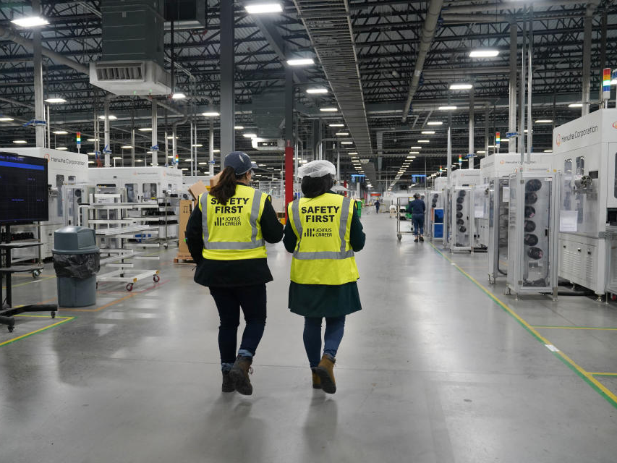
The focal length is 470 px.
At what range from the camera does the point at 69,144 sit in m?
34.4

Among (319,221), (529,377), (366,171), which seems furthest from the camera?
(366,171)

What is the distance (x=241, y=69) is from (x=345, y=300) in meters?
17.9

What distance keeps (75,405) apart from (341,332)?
1854mm

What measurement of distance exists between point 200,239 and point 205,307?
3.13m

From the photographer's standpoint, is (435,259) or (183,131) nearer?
(435,259)

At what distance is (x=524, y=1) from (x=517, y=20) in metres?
4.48

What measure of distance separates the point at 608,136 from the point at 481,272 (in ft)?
12.0

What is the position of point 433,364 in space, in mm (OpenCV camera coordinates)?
(1059, 1125, 4050)

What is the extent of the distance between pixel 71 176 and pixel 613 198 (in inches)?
446

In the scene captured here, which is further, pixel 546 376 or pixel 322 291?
pixel 546 376

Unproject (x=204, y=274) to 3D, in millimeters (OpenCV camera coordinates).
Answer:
(-687, 284, 3115)

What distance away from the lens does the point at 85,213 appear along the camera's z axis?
25.4 feet

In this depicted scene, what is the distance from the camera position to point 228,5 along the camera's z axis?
10.1 meters

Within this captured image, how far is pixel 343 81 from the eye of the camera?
1368 centimetres

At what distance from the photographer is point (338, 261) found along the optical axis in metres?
3.14

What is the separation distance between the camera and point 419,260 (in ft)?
36.4

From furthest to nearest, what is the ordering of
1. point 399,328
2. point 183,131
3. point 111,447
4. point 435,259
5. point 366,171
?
point 366,171 → point 183,131 → point 435,259 → point 399,328 → point 111,447

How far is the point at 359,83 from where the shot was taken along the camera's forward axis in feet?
46.4

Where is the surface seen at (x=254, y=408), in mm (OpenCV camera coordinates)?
(-356, 1160, 3106)

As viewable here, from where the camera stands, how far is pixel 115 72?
27.6ft

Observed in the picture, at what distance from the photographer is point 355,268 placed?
3.30 m

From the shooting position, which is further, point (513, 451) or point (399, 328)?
point (399, 328)
